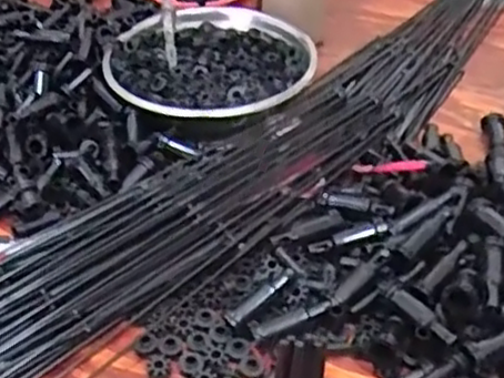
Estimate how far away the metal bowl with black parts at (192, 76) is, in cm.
80.0
